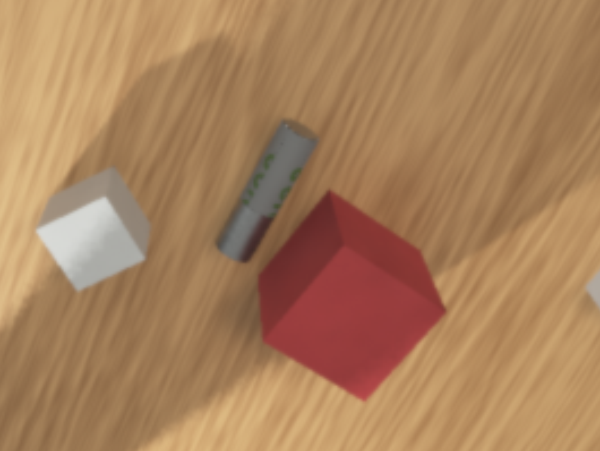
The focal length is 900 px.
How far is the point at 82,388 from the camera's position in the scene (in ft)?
1.461

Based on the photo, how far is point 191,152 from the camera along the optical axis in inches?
15.56

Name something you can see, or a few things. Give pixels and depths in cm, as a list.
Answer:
- battery (266,191): 38.7 cm
- cube (347,298): 37.0 cm
- block (93,230): 37.2 cm

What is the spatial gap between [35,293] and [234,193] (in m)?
0.105

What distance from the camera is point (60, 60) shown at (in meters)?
0.372

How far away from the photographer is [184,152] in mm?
395

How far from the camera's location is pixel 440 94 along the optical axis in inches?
15.45

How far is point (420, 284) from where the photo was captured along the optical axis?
1.258 feet

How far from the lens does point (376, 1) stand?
372 mm

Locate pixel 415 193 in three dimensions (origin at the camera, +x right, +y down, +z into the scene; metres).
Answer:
(0.053, -0.015, 0.413)

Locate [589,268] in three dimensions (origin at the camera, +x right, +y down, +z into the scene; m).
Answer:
(0.139, 0.020, 0.438)

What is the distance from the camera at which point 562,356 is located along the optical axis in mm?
460
